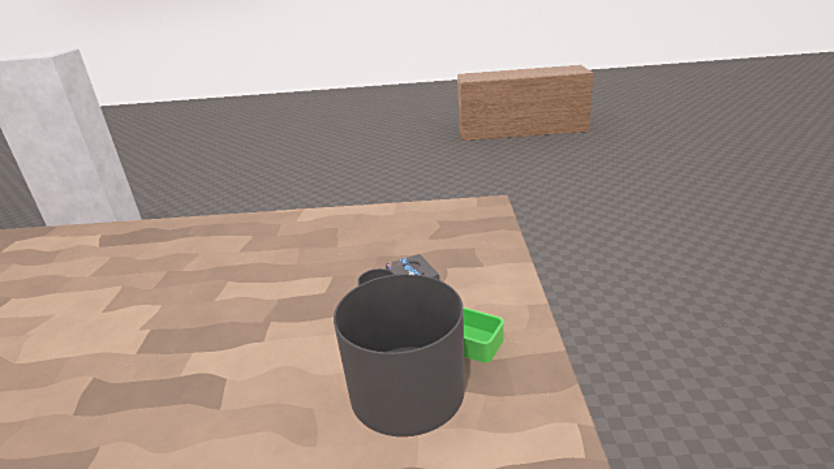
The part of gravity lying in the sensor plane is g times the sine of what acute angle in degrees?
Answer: Around 61°
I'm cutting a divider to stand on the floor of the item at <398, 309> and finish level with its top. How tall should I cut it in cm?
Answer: Around 9.9 cm
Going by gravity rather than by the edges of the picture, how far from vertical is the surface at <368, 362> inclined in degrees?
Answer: Around 1°
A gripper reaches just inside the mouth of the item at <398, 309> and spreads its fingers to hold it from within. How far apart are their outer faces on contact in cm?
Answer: Around 12.2 cm
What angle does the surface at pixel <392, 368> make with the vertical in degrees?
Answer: Around 1°
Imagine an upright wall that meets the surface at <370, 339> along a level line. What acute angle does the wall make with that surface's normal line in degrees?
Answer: Around 89°
